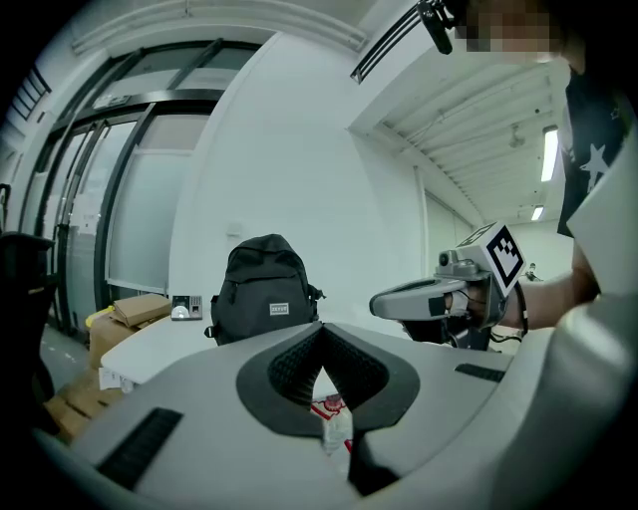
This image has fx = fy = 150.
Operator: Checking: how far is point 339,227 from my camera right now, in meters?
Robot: 1.156 m
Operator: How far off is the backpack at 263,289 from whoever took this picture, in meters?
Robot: 0.401 m
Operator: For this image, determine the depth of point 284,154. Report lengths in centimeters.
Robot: 99.4 cm
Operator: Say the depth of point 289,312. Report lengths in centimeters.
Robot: 38.7 cm
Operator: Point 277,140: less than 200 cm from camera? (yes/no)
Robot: yes
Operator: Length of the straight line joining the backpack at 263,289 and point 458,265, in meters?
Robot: 0.426 m
